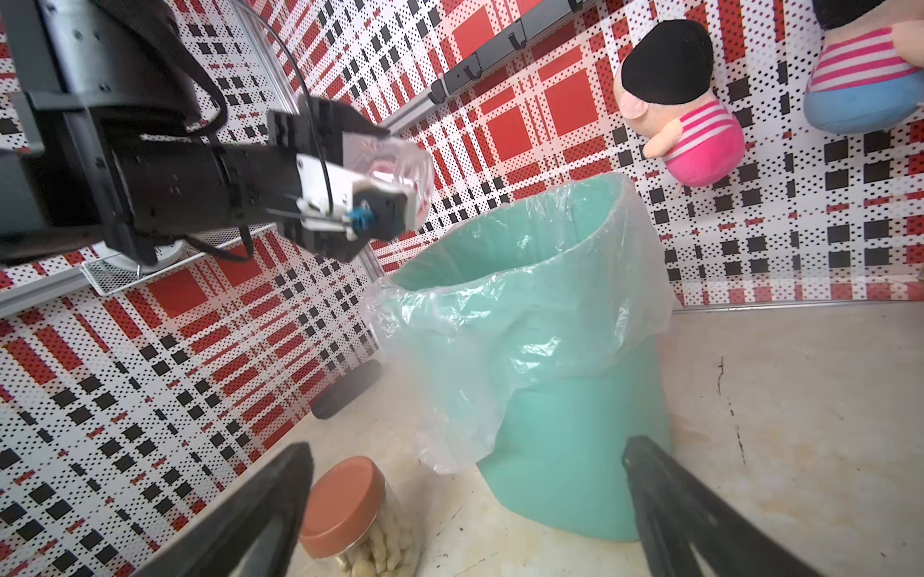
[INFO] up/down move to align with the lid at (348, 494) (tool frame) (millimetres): 215 down
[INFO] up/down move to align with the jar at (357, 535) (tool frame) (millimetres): 227 down
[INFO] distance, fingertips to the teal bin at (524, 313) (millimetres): 115
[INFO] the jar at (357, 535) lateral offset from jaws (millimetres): 97 left
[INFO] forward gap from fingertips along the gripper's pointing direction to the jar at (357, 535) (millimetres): 100
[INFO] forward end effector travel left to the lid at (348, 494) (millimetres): 127
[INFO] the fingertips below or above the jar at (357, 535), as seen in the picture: above
